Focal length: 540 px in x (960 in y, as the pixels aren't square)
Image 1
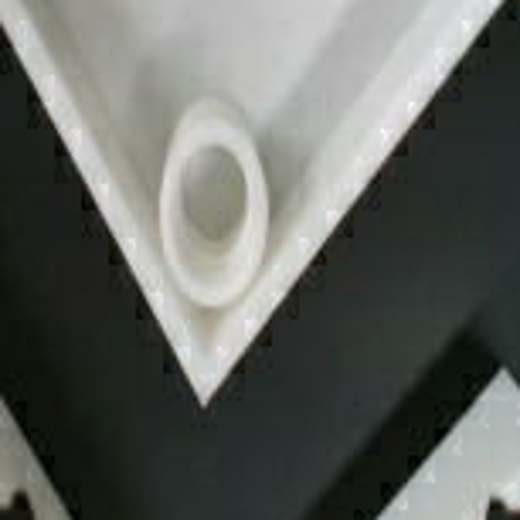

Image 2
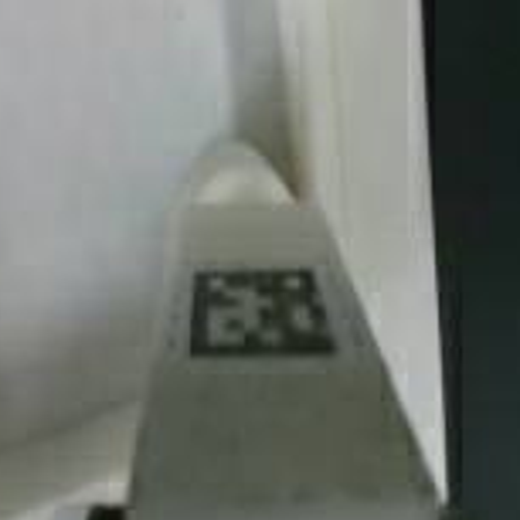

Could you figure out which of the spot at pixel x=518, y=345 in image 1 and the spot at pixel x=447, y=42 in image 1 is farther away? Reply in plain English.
Between the spot at pixel x=518, y=345 in image 1 and the spot at pixel x=447, y=42 in image 1, the object deeper in the scene is the spot at pixel x=518, y=345 in image 1.
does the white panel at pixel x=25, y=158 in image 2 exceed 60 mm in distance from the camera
yes
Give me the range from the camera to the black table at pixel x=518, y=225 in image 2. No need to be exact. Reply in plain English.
The estimated depth of the black table at pixel x=518, y=225 in image 2 from the camera is 167 mm.
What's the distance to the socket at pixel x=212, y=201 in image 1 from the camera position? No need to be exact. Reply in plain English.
By my estimate, the socket at pixel x=212, y=201 in image 1 is 185 mm from the camera.
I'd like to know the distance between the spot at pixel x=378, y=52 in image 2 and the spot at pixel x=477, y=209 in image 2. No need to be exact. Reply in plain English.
The direct distance between the spot at pixel x=378, y=52 in image 2 and the spot at pixel x=477, y=209 in image 2 works out to 56 mm.
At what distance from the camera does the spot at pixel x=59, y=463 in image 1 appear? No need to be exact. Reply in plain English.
By my estimate, the spot at pixel x=59, y=463 in image 1 is 197 mm from the camera.
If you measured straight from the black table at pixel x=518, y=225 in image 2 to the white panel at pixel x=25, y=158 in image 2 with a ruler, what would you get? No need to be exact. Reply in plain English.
Measured point to point, the black table at pixel x=518, y=225 in image 2 and the white panel at pixel x=25, y=158 in image 2 are 142 mm apart.
